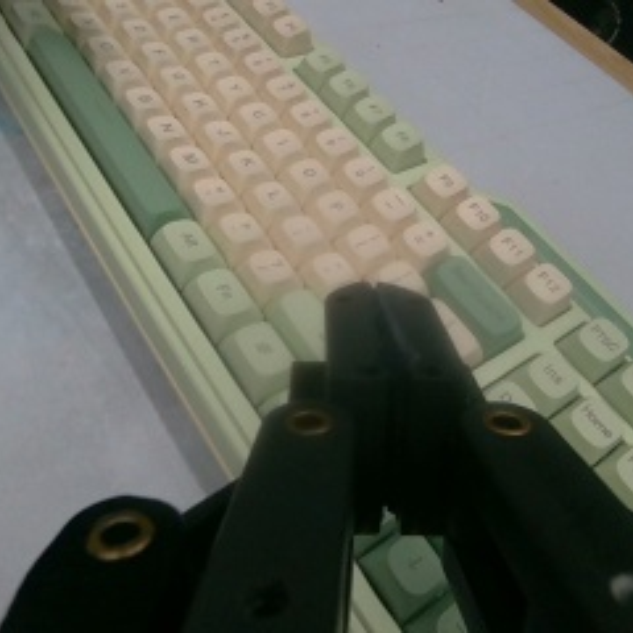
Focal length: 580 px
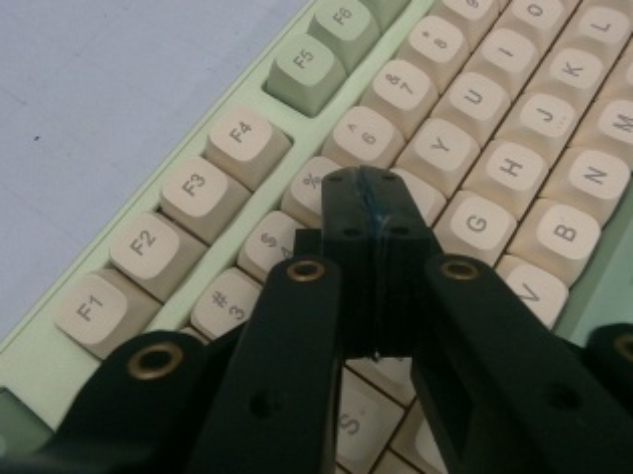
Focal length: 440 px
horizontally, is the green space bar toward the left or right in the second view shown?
right
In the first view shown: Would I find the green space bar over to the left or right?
left
